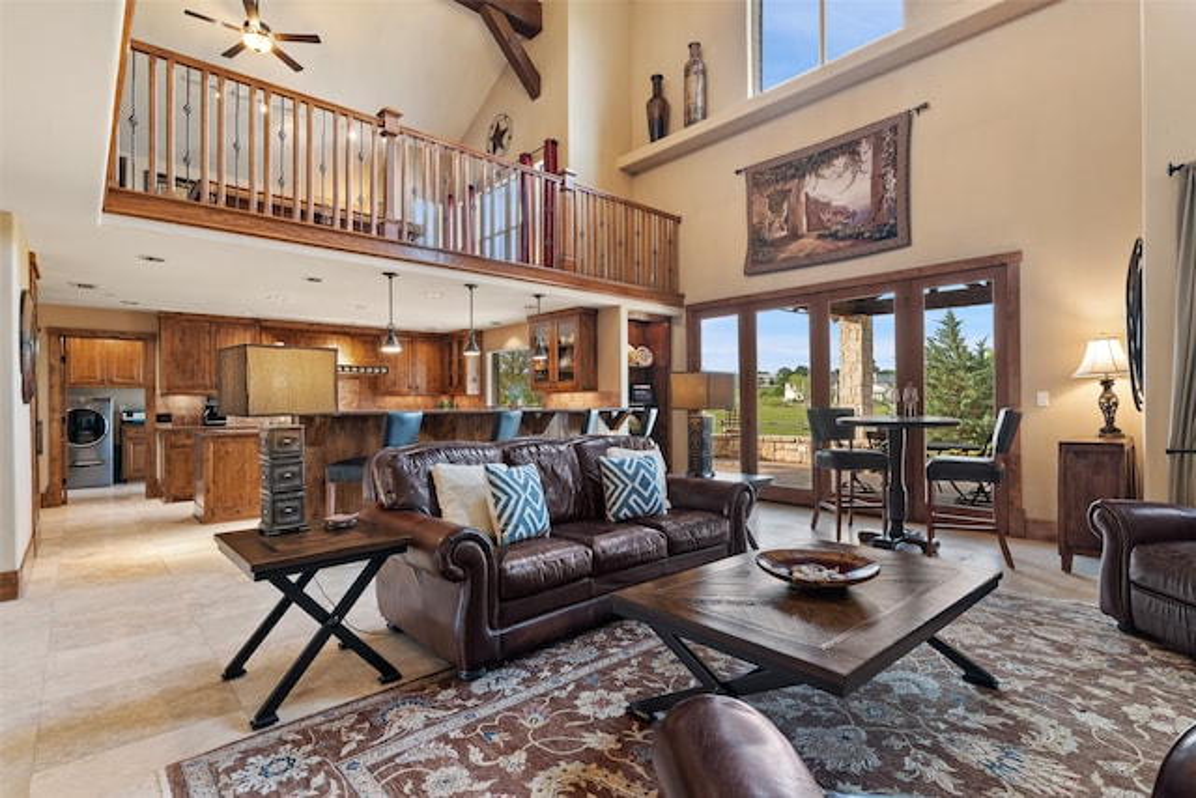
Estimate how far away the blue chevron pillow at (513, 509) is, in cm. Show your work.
Edges: (501, 463), (515, 543)
Physical span ≈ 39.1 cm
Span in the image = √((515 − 501)² + (543 − 463)²) = 81 px
Focal length ≈ 580 px
Distance from the camera = focal length × physical span ÷ span in the image = 580 × 39.1 ÷ 81 = 280.0 cm
